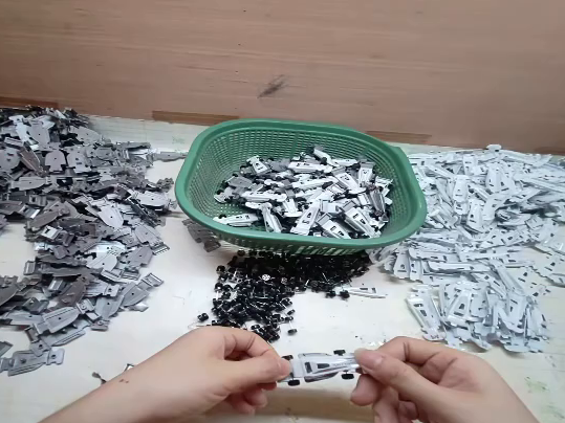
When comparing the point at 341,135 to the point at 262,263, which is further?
the point at 341,135

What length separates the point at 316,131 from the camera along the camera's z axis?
49.4 centimetres

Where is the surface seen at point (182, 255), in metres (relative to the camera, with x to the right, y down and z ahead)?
(-0.115, 0.067, 0.365)

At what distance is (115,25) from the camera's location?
0.36 m

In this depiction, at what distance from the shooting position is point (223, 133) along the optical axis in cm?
45.0

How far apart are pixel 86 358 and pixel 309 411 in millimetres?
203

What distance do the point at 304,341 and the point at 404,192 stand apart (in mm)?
248

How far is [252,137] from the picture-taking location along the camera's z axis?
49.2 cm

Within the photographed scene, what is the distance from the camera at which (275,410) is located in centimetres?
26.3

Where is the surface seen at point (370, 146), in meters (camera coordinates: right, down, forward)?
(0.116, -0.116, 0.481)

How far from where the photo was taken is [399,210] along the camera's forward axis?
40.3 centimetres

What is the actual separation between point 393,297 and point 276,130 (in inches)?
12.99

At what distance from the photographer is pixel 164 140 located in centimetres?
50.2

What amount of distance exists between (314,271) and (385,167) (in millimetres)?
214

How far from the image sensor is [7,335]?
26.7cm

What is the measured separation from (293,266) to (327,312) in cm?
7.1

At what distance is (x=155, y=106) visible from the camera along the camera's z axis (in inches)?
17.94

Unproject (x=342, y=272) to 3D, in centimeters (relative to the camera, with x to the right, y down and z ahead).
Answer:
(6.5, 9.0, 37.6)

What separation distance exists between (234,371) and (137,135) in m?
0.45
